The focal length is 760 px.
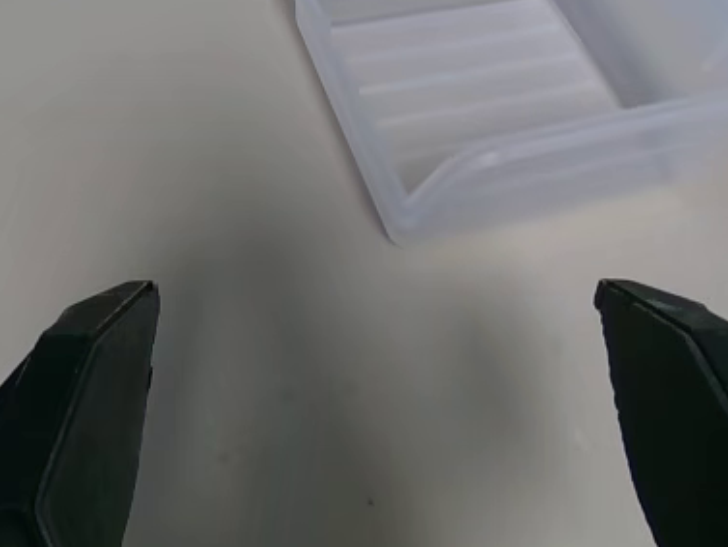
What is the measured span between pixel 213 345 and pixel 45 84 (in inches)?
3.70

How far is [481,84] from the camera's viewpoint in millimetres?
230

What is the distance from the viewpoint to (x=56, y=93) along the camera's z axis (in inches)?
8.11

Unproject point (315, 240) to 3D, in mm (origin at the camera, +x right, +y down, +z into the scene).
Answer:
(-13, -8, 195)

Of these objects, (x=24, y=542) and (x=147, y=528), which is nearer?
(x=24, y=542)

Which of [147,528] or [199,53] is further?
[199,53]

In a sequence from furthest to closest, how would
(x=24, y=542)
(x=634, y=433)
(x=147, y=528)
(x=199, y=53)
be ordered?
(x=199, y=53), (x=147, y=528), (x=634, y=433), (x=24, y=542)

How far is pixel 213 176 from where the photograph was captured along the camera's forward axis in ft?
0.657

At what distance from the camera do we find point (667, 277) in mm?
206

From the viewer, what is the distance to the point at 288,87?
0.725ft

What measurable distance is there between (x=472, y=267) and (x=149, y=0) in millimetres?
130

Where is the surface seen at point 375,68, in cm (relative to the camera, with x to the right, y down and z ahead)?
(0.3, -6.1, 22.6)

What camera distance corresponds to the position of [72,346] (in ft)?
0.316

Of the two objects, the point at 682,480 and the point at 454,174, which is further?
the point at 454,174

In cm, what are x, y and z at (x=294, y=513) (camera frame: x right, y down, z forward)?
(-1.5, 5.0, 15.9)

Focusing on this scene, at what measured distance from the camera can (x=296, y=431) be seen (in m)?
0.168

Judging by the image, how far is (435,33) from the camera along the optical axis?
0.239 meters

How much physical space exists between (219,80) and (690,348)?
16.0 centimetres

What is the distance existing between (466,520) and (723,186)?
0.129 metres

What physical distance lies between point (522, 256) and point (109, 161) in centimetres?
11.2

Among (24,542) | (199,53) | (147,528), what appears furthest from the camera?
(199,53)

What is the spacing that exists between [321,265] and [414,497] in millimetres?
61

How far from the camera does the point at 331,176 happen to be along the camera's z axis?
20.6 centimetres
